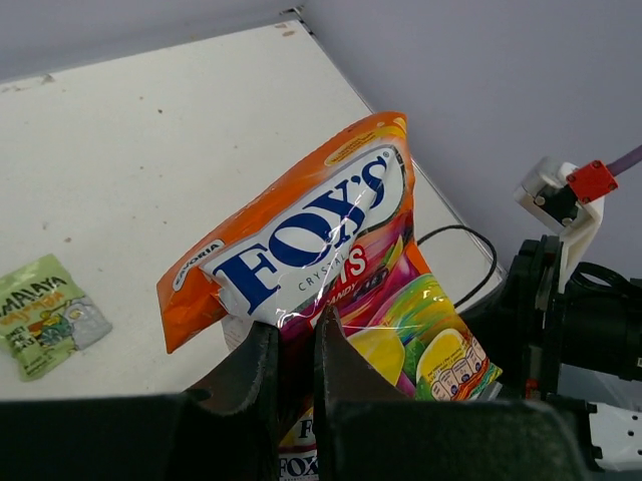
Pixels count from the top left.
Can you tell if the multicolour packet at [331, 230] is closer to the camera than pixel [462, 457]?
=> No
quick q: pixel [376, 341] under 20 cm from the cam?
=> Yes
How much distance separates the camera from pixel [565, 24] in cm? Digits only.
=> 52.8
By how much does the camera's distance to pixel [133, 385] exceed its distance to pixel [294, 184] in cm? Digits only.
=> 26.1
